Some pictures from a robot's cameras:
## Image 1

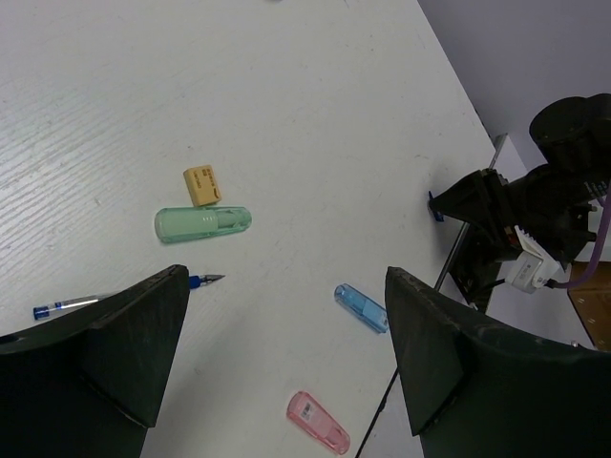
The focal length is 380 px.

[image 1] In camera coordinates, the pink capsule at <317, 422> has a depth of 13.8 in.
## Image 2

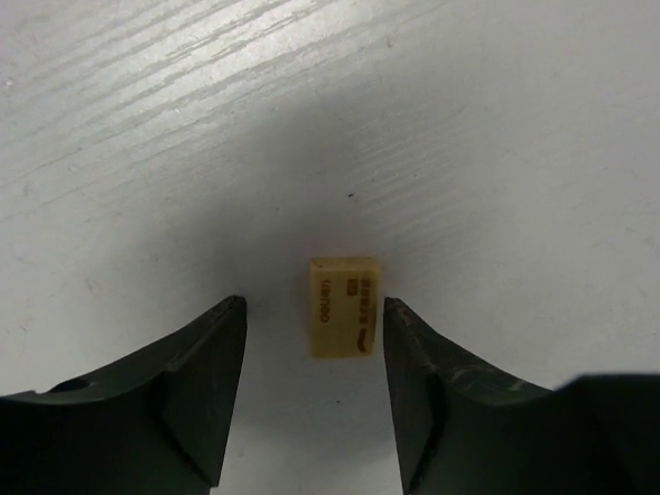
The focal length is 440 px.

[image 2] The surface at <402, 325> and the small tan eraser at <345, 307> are 1.3 in apart.
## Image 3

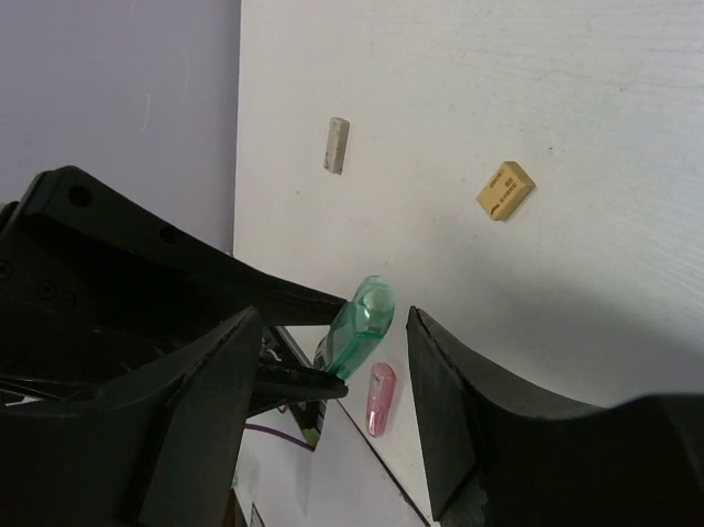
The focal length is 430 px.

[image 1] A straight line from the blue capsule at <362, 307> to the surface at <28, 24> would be 14.9 in long.
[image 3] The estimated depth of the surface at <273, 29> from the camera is 21.9 in.
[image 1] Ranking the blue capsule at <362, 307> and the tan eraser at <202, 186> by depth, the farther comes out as the blue capsule.
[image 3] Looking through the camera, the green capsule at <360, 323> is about 5.2 in away.
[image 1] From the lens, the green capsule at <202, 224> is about 12.3 in away.
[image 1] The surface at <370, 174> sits 18.7 in from the camera.
